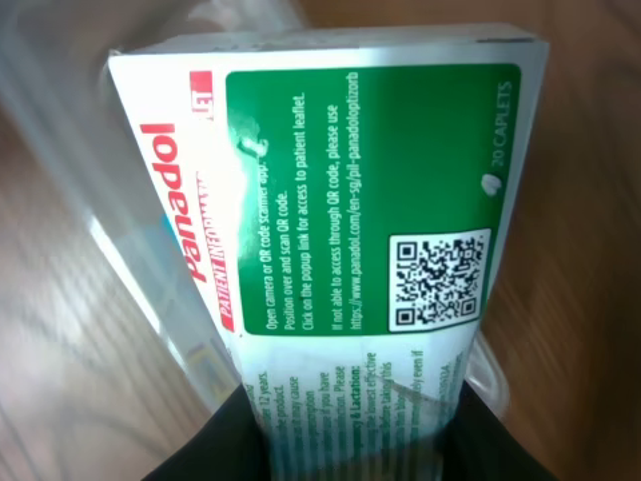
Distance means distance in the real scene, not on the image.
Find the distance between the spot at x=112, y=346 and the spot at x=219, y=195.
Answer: 29.4 centimeters
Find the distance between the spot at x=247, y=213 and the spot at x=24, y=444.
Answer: 34.8 centimeters
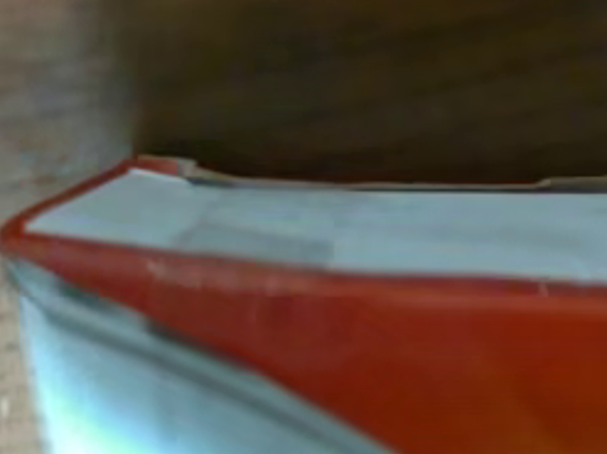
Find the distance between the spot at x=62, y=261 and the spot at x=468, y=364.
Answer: 3.2 centimeters
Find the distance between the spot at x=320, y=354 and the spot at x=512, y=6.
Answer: 4.2 centimeters
